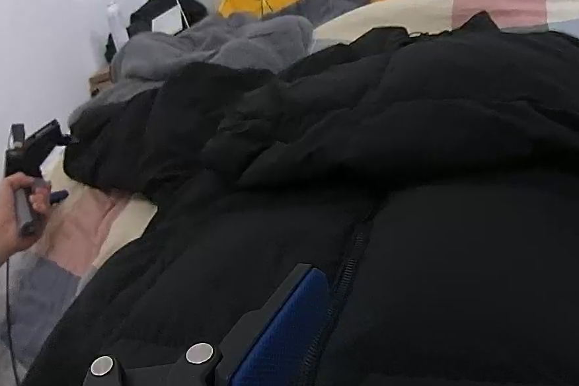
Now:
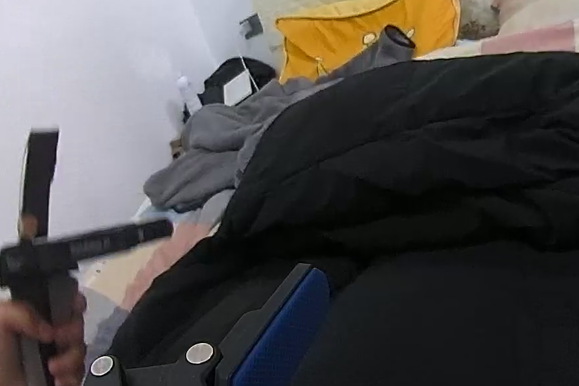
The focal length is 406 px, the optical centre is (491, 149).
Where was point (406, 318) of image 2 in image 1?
[488, 235]
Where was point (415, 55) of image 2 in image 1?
[375, 0]
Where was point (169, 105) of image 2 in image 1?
[93, 37]
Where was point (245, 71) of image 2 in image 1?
[177, 6]
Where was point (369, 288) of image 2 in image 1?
[421, 209]
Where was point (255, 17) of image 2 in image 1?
out of view
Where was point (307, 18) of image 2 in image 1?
out of view
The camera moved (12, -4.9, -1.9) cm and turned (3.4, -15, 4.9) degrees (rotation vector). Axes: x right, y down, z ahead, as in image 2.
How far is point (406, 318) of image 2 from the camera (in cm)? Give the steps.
Match in image 1: (488, 235)
Lens distortion: too large to triangulate
Estimated depth ≈ 24.6 cm
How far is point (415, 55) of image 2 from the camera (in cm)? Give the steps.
Match in image 1: (375, 0)
Lens distortion: too large to triangulate
Estimated depth ≈ 96.6 cm
